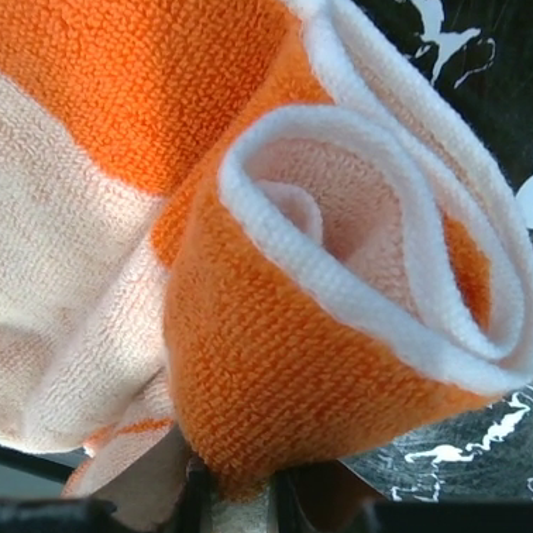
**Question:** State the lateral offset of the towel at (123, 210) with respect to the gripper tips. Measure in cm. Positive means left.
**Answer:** +2.7

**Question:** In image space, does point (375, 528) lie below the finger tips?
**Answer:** yes

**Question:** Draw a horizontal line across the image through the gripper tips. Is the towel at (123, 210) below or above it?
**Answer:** above

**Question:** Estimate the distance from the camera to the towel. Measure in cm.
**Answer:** 12.7

